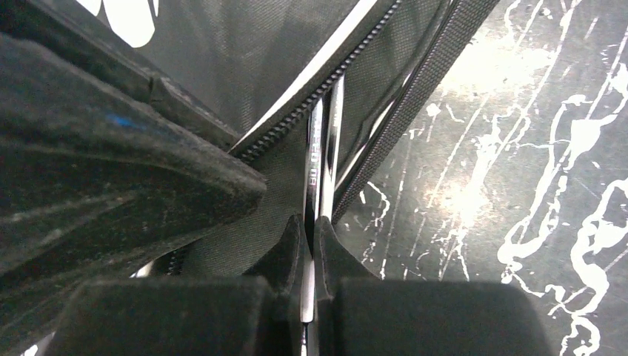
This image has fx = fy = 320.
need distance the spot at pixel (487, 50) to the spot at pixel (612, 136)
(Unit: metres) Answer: 0.081 m.
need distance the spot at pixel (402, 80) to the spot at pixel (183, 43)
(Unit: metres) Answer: 0.129 m.
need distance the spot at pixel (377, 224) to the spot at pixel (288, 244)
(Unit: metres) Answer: 0.112 m.
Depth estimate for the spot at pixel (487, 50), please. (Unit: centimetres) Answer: 16.7 cm.
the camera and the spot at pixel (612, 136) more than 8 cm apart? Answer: Yes.
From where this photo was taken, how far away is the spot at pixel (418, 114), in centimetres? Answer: 18.2 cm.
